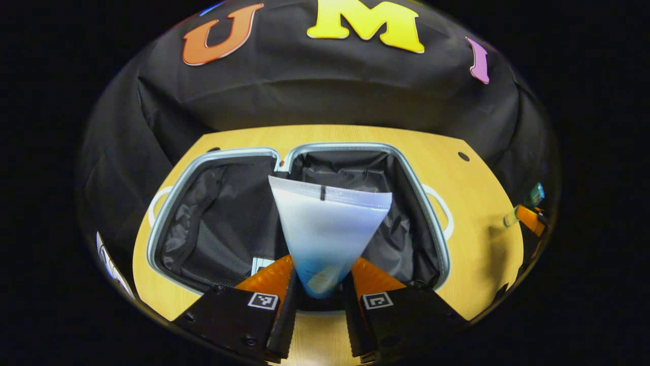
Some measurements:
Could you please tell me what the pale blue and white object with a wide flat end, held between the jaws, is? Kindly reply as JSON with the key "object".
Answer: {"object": "squeeze tube"}
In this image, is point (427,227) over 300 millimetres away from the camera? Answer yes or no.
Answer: no
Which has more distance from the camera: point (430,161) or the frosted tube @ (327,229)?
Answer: point (430,161)
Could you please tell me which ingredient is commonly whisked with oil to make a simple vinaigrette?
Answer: Vinegar
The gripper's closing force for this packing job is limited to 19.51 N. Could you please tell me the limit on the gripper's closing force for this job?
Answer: The gripper's closing force is limited to 19.51 N.
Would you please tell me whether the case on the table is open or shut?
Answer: The case is open.
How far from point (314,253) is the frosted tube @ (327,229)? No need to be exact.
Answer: 24 millimetres
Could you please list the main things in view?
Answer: Tube, gripper, suitcase, wooden table, black cloth, colourful letters
